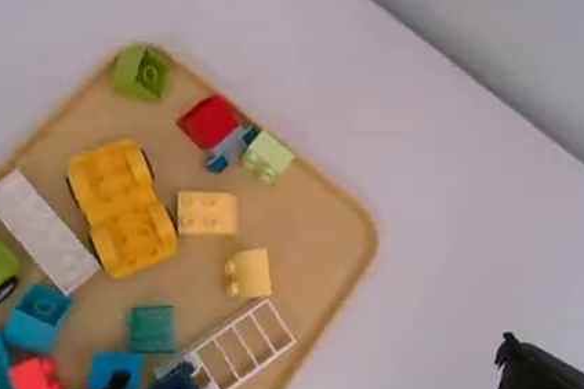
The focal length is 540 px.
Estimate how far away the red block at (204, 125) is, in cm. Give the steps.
Physical size ≈ 4.0 cm
Edge pixels: (190, 139), (228, 105)
Size in the image = √((228 − 190)² + (139 − 105)²) = 51 px
Depth = focal length × physical size / size in the image = 540 × 4.0 / 51 = 42.4 cm
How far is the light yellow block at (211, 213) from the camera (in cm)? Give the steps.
Physical size ≈ 4.5 cm
Edge pixels: (177, 213), (236, 213)
Size in the image = 236 − 177 = 59 px
Depth = focal length × physical size / size in the image = 540 × 4.5 / 59 = 41.2 cm
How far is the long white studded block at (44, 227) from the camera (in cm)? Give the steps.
Physical size ≈ 3.2 cm
Edge pixels: (23, 246), (58, 217)
Size in the image = √((58 − 23)² + (246 − 217)²) = 45 px
Depth = focal length × physical size / size in the image = 540 × 3.2 / 45 = 38.4 cm
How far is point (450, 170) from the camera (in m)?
0.471
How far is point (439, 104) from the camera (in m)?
0.488
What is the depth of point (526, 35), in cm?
46.0
